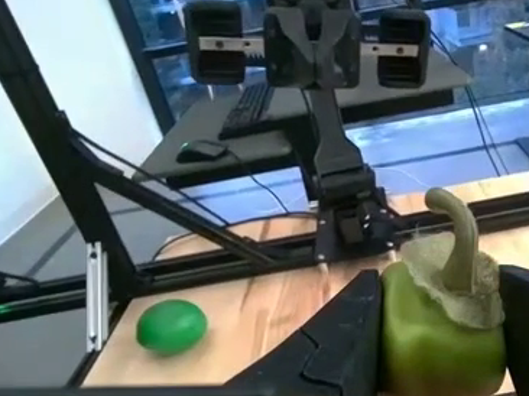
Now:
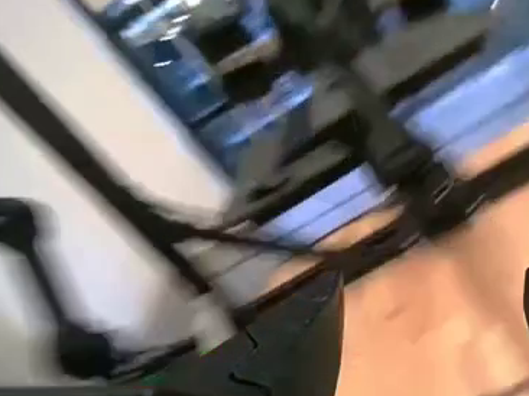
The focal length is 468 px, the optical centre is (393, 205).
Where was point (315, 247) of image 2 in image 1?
[227, 231]
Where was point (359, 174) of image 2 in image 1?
[295, 172]
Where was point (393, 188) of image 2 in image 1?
[319, 202]
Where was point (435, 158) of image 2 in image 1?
[374, 186]
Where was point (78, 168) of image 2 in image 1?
[10, 75]
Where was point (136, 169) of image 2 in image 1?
[65, 76]
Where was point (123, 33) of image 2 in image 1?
out of view
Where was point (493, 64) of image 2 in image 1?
[456, 108]
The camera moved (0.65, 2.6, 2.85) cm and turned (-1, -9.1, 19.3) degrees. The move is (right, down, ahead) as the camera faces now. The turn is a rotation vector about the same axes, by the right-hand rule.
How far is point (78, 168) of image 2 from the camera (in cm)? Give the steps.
Match in image 1: (10, 75)
Lens distortion: too large to triangulate
Depth by eye ≈ 59.1 cm
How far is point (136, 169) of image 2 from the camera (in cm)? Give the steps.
Match in image 1: (65, 76)
Lens distortion: small
With the camera's turn undone = (65, 76) rotated by (1, 9.1, -19.3) degrees = (141, 174)
Parallax in x = 141 - 136 = 5 px, too small to triangulate
Depth by eye ≈ 317.6 cm
